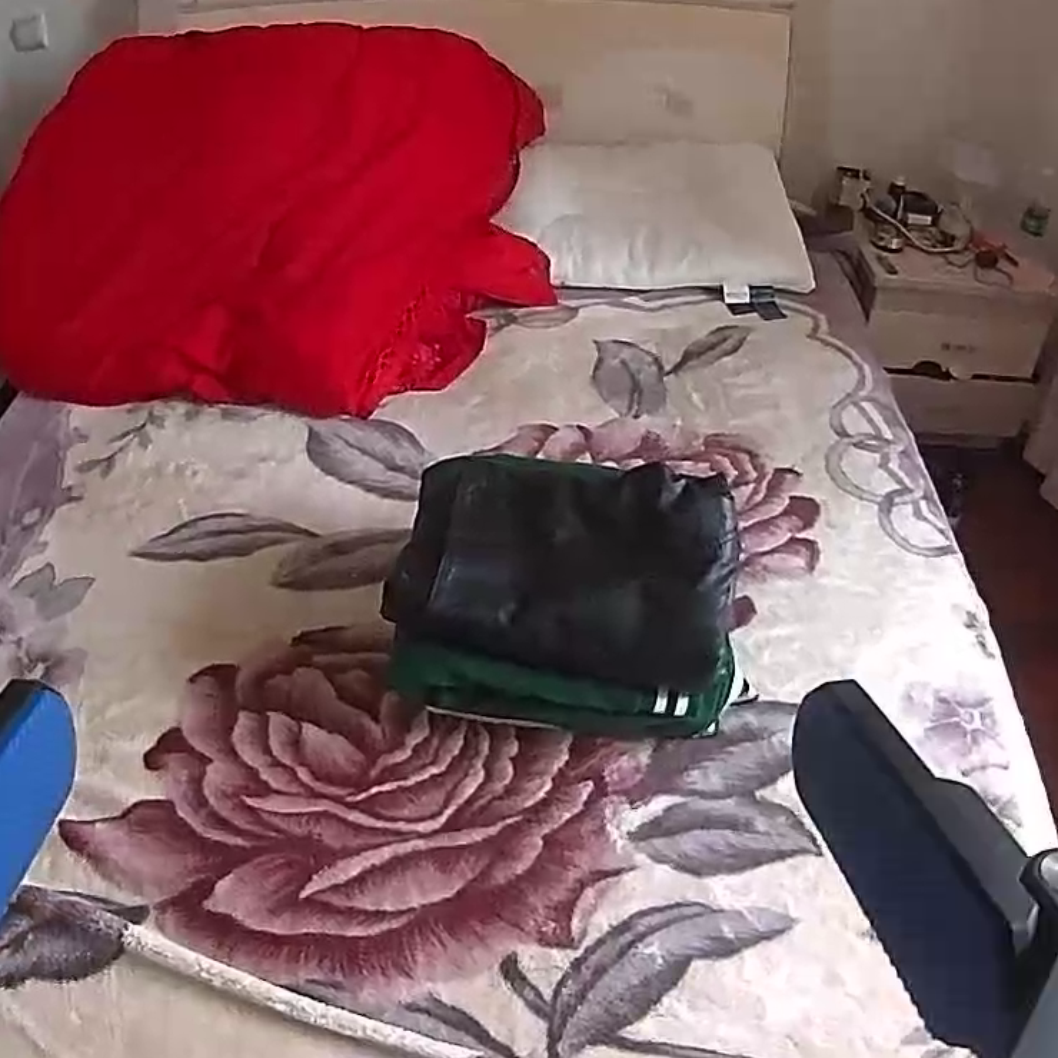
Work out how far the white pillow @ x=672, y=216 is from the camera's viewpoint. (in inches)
57.2
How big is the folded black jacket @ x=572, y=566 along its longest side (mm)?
283
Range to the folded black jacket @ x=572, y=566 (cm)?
74.3
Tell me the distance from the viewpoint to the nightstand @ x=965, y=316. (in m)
1.511
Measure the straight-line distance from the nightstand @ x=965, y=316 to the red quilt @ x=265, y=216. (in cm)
132.5
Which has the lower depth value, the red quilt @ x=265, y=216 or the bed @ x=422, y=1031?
bed
